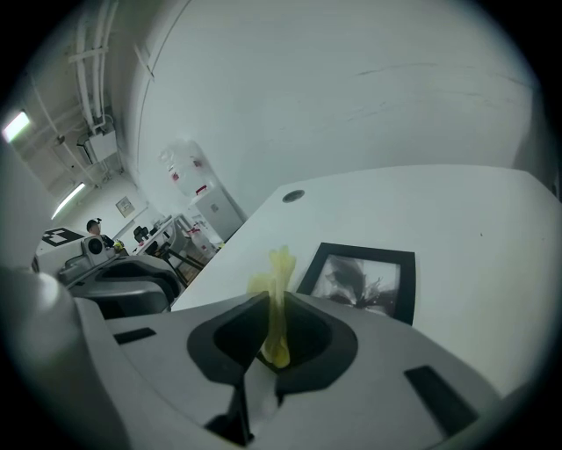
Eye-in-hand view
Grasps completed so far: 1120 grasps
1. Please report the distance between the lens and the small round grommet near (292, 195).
roughly 379 mm
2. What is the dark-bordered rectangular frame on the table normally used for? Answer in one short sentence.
It is normally used to hold and display a picture.
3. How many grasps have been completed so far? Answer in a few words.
1120 grasps
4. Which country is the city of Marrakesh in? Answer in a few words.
Morocco
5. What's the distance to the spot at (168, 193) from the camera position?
roughly 1710 mm
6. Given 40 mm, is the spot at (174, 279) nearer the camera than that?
no
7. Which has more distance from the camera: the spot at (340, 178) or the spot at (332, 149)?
the spot at (332, 149)
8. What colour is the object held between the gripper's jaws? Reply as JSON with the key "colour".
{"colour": "yellow"}
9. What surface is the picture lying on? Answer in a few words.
A white tabletop
